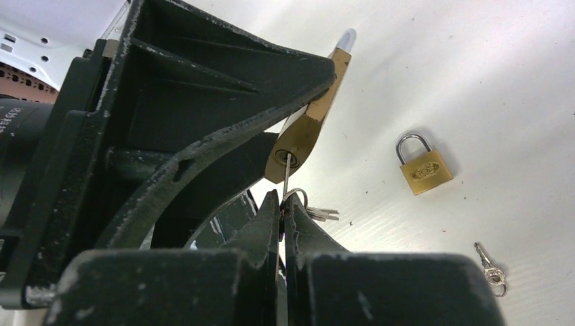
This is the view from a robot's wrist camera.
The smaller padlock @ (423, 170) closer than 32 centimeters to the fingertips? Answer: Yes
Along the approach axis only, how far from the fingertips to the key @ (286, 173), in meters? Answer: Roughly 0.012 meters
